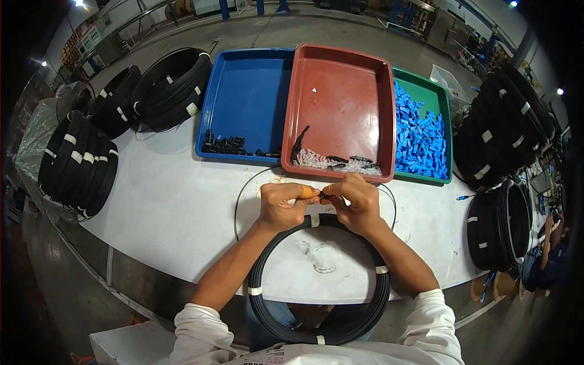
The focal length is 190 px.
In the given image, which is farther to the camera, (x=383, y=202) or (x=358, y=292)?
(x=383, y=202)

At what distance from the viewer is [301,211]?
304 millimetres

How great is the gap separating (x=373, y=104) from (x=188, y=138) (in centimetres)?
53.1

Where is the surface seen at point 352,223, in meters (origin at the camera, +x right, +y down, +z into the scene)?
(0.102, 0.065, 0.292)

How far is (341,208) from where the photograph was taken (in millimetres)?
300

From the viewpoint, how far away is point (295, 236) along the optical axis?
385 millimetres

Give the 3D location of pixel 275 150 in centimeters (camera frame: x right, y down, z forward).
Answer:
(-3.8, -8.4, 45.7)

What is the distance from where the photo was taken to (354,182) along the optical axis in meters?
0.295

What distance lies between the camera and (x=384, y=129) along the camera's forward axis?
16.51 inches

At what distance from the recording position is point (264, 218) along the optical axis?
31.0 centimetres

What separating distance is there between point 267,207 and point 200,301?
23.5 centimetres

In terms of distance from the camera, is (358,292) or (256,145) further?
(256,145)

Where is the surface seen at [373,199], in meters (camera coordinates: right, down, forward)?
(0.127, 0.023, 0.266)

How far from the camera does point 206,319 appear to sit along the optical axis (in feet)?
0.757

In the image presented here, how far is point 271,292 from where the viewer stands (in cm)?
33.9

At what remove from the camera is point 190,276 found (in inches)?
13.56

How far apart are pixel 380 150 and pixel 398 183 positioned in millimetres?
97

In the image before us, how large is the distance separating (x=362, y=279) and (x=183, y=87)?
63.3cm

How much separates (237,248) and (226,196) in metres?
0.142

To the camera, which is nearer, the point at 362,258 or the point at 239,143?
the point at 362,258

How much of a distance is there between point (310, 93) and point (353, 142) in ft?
0.546
